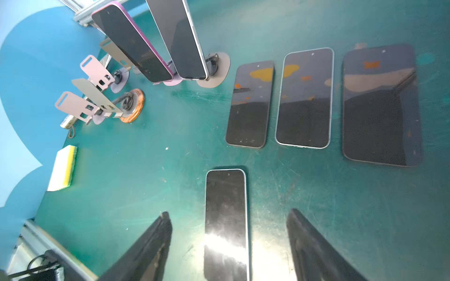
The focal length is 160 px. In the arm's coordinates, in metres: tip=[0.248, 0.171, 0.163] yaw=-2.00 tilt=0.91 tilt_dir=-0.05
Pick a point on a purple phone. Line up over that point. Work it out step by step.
Purple phone: pixel (111, 18)
Where the gripper would land: (271, 202)
Gap right in the picture ≈ -0.201 m
Gap up in the picture ≈ 0.264 m
Picture right, in the arm's axes = (cos(yaw), sin(yaw)) = (cos(-2.00), sin(-2.00)) = (-0.416, -0.909)
Picture up, in the arm's axes = (-sin(yaw), cos(yaw)) = (0.909, -0.416)
Move = gap right * picture right + gap up * picture up = -0.201 * (-0.416, -0.909) + 0.264 * (0.909, -0.416) = (0.324, 0.073) m
Goal = tip + move = (0.248, 0.171) + (0.324, 0.073) = (0.572, 0.244) m
Length of the move = sqrt(0.324^2 + 0.073^2) = 0.332 m
Lined up before moving (within 0.02 m)? 0.332 >= 0.02, so no
